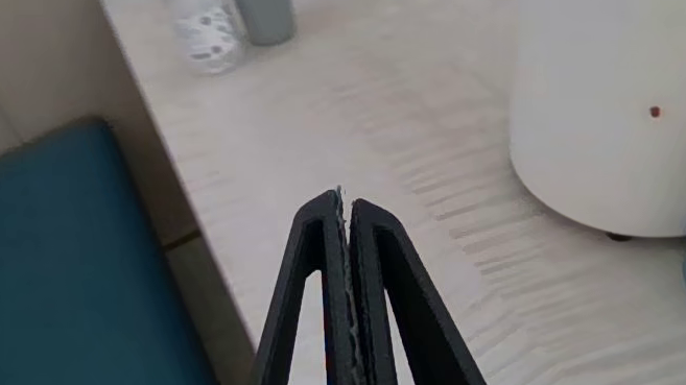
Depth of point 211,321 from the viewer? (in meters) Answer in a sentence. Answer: From the viewpoint of this photo, point 211,321 is 1.434 meters away.
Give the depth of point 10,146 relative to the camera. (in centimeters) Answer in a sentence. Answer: Relative to the camera, point 10,146 sits at a depth of 136.5 centimeters.
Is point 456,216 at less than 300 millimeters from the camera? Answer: no
